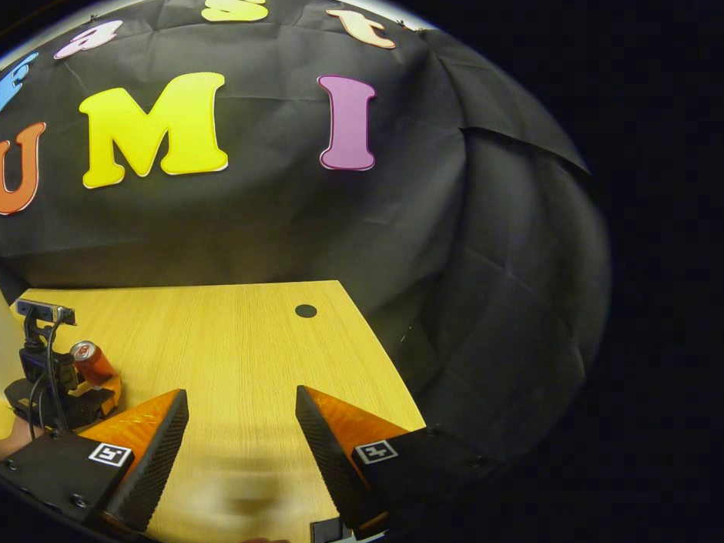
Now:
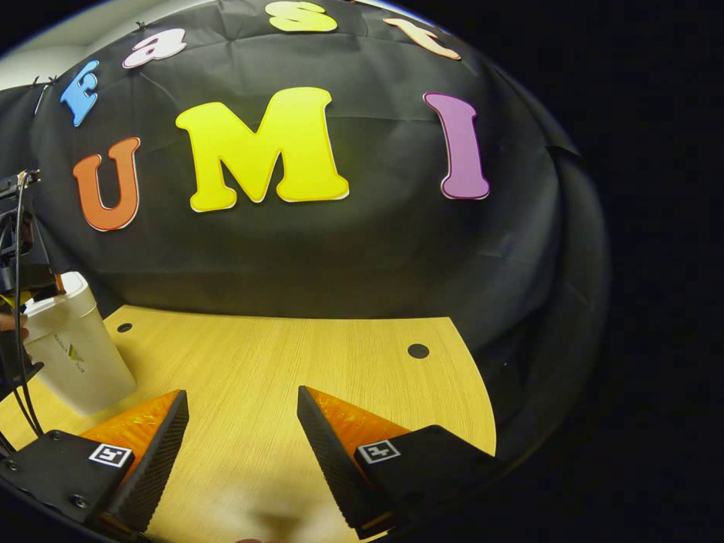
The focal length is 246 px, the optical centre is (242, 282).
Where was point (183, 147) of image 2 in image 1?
[82, 129]
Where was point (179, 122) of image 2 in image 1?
[81, 107]
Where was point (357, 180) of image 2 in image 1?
[237, 153]
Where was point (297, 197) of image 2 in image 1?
[179, 170]
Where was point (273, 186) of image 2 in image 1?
[157, 161]
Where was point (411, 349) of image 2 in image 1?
[299, 309]
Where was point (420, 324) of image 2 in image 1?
[308, 287]
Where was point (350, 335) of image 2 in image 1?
[236, 299]
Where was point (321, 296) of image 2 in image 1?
[205, 263]
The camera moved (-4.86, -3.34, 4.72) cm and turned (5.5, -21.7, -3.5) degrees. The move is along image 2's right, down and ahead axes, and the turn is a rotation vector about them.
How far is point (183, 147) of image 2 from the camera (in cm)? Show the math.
Same point in image 1: (82, 129)
Lens distortion: too large to triangulate
Depth ≈ 50.1 cm
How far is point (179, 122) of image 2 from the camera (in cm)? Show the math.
Same point in image 1: (81, 107)
Lens distortion: too large to triangulate
Depth ≈ 47.1 cm
